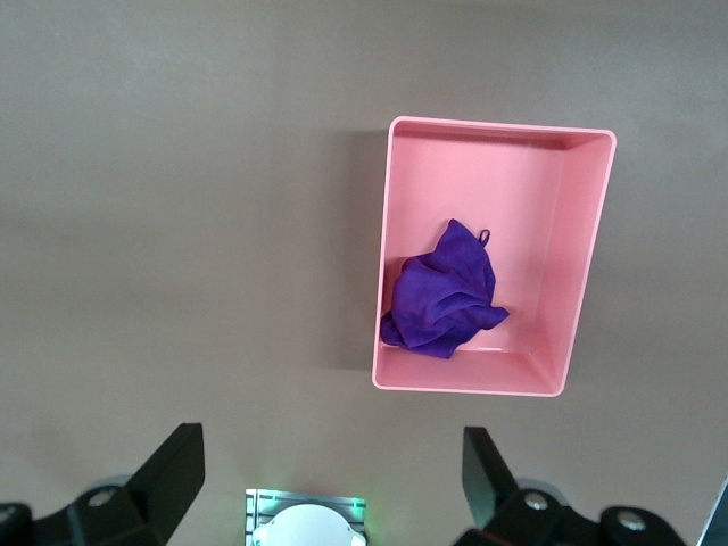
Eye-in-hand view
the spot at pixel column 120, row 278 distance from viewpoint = 0.608 metres
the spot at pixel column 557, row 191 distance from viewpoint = 0.576 metres
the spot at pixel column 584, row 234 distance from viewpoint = 0.513 metres
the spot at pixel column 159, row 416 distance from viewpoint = 0.674 metres
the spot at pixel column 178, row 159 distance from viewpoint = 0.562 metres
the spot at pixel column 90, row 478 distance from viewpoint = 0.708 metres
